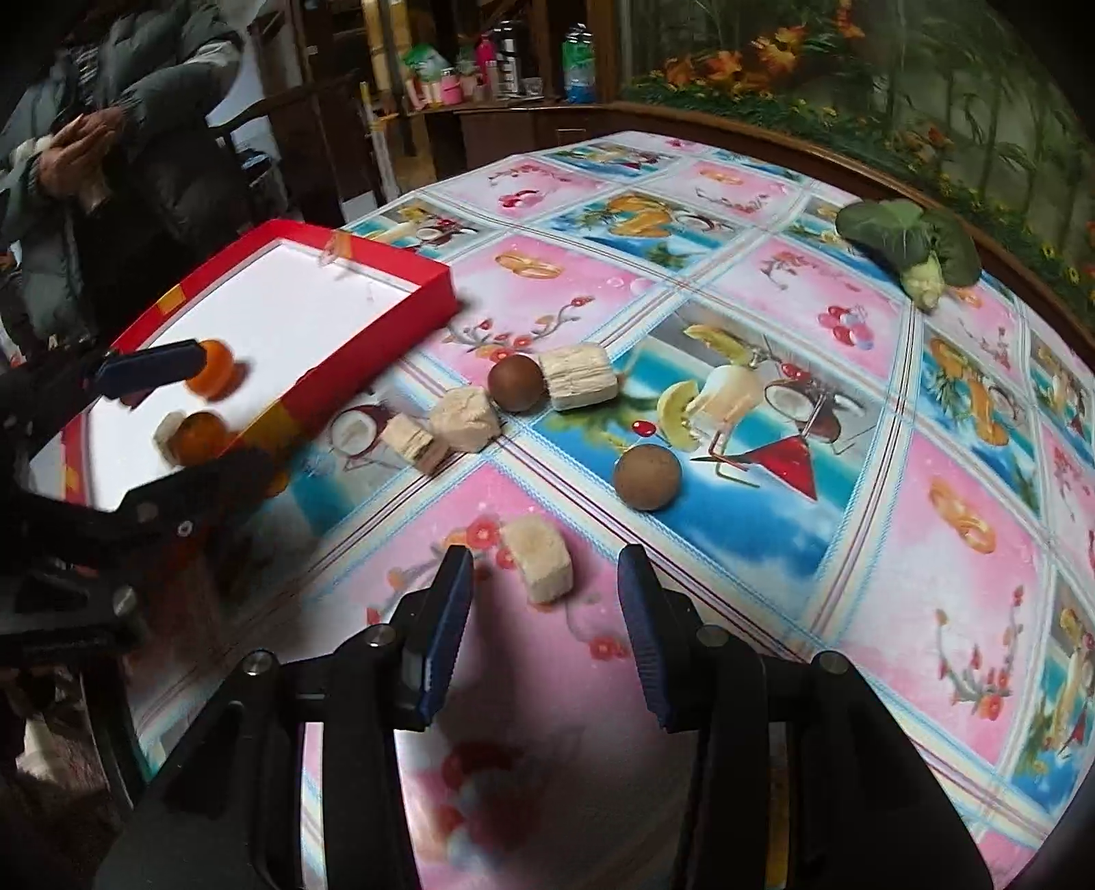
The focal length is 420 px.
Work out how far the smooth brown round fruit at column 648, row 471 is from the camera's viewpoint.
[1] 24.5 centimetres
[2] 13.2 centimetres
[2]
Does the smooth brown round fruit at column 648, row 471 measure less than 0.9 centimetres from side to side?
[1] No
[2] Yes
[1]
